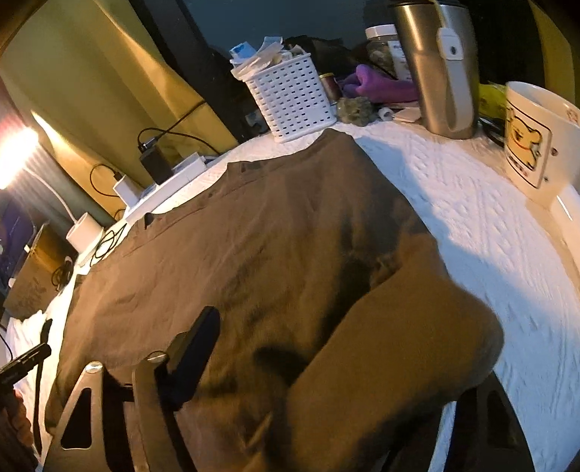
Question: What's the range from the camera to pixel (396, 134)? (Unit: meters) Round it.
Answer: 0.24 m

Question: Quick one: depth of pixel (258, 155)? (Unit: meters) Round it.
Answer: 0.35 m

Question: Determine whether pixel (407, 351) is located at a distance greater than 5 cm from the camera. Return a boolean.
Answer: True

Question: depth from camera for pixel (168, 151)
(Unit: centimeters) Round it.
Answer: 41 cm

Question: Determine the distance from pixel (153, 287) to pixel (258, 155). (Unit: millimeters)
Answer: 245 mm

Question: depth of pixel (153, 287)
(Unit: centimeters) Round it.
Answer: 23 cm

